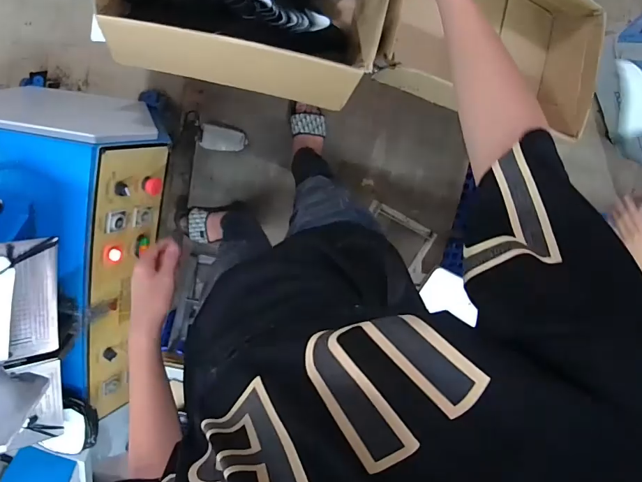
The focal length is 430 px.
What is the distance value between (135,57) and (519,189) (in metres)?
0.615

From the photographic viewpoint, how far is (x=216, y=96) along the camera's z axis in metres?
1.380

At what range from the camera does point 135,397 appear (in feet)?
1.559

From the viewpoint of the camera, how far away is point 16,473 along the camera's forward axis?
1.020 meters

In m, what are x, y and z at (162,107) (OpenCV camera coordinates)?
(-0.575, -0.490, 1.443)

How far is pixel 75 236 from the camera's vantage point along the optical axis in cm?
71.8

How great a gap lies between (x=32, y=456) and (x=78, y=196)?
105.1cm

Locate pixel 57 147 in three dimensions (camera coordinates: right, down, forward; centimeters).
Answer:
(-48.2, -17.0, 67.0)

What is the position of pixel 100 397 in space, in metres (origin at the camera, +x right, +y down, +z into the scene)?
(-0.535, 0.408, 0.926)

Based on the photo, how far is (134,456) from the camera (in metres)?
0.441

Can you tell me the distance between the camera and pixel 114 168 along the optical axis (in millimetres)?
748

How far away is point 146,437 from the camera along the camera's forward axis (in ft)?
1.499

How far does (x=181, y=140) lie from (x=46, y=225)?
88.3 cm

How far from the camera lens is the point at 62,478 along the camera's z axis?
1.097m

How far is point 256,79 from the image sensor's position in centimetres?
66.4
